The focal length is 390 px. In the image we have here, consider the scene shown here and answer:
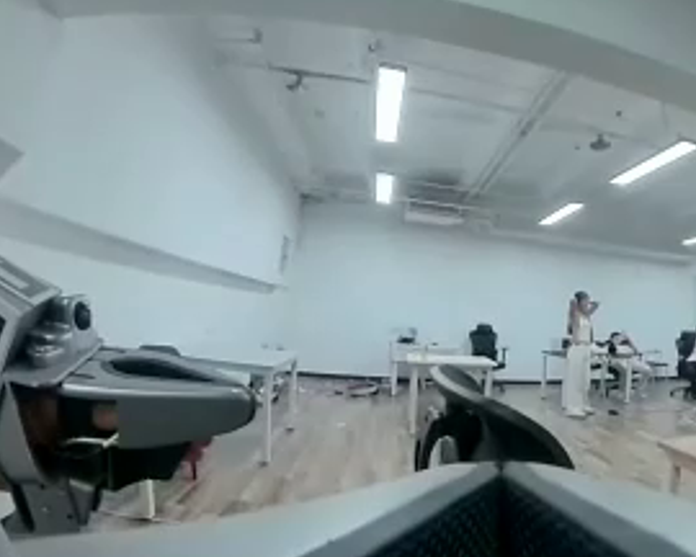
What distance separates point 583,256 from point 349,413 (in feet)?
14.305

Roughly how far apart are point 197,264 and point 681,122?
491.6cm

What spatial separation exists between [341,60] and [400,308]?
12.527ft

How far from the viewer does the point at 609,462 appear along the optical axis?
2.451 meters

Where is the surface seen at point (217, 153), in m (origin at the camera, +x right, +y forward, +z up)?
(-1.140, 3.407, 1.028)

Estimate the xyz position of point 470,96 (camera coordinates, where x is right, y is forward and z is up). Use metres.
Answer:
(1.045, 3.318, 1.722)

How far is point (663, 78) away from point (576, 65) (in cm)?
34.8

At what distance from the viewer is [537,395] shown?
4985mm

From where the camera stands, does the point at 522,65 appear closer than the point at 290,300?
Yes

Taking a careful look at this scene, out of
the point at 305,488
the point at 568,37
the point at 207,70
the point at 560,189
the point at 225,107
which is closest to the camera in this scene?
the point at 568,37

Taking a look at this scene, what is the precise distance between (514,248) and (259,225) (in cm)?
372.4

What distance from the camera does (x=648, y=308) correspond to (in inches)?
203.46

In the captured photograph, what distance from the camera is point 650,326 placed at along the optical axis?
5.146 metres

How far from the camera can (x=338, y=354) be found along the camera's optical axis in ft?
20.161

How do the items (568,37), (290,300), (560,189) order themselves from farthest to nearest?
(290,300) > (560,189) > (568,37)

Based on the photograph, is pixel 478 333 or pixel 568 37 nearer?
pixel 568 37

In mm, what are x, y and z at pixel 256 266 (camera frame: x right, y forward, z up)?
(-1092, 4917, 134)

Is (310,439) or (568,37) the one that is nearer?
(568,37)

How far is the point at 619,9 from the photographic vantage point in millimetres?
932

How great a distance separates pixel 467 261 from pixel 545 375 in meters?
2.142

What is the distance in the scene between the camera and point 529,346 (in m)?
5.610

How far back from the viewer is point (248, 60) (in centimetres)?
292.9

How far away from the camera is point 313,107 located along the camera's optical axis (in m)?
3.990
